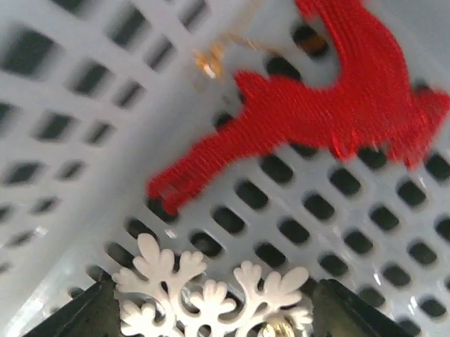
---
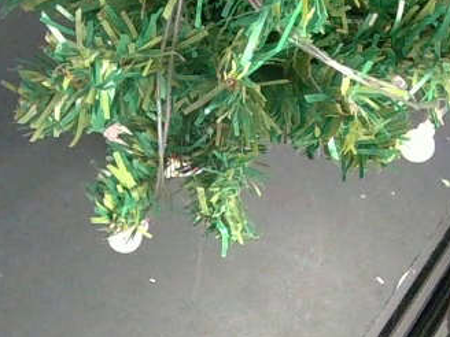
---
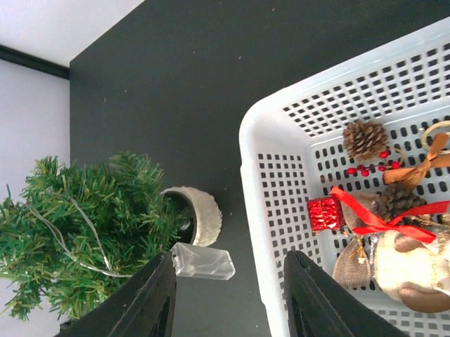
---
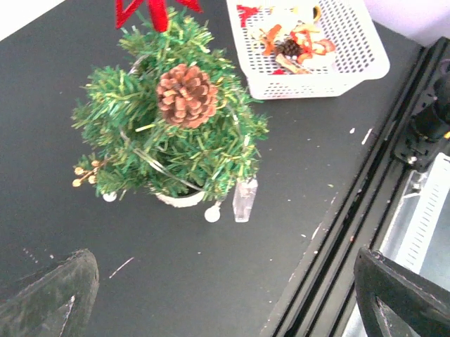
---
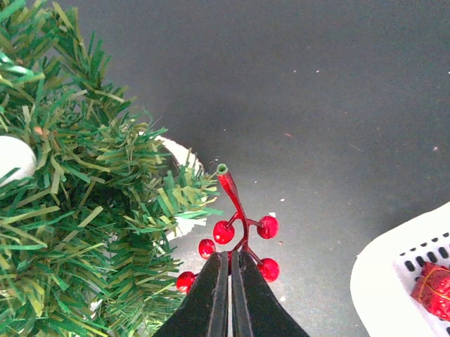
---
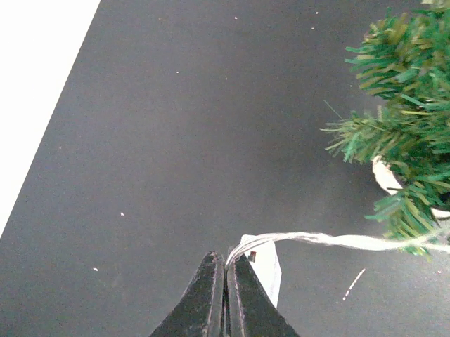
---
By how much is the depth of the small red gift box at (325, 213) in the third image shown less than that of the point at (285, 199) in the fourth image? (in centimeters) 16.9
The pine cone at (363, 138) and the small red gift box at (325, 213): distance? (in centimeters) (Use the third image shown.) 8.9
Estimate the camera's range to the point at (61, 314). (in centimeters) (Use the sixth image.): 38.7
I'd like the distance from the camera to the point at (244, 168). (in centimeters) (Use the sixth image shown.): 34.2
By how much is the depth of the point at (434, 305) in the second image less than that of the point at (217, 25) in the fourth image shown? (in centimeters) 19.4
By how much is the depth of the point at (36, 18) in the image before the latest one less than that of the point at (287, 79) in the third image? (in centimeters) 26.3
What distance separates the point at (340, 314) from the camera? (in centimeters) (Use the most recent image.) 29.6
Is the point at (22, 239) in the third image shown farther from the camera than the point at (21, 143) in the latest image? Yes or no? No.
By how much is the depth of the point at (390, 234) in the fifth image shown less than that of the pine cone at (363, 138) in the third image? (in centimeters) 12.7
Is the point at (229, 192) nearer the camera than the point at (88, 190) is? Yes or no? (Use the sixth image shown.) Yes.
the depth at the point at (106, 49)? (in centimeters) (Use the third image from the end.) 56.0
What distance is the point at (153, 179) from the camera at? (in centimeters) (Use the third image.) 30.2
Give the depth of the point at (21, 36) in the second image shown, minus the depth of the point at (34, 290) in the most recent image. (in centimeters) -5.8
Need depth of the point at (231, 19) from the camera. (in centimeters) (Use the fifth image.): 27.7
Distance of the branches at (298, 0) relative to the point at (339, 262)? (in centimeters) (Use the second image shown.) 29.4
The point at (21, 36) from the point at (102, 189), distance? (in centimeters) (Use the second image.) 20.2
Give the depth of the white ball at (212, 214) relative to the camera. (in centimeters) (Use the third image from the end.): 44.1
